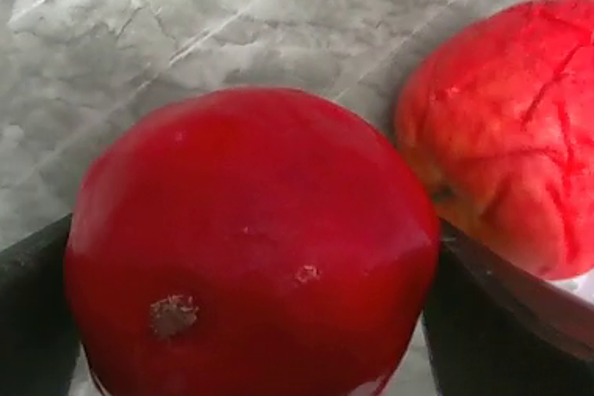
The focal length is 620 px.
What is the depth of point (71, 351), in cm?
13.3
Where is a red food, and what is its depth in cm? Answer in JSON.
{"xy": [251, 262], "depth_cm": 9.5}
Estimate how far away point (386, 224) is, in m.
0.106
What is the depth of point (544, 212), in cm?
13.6
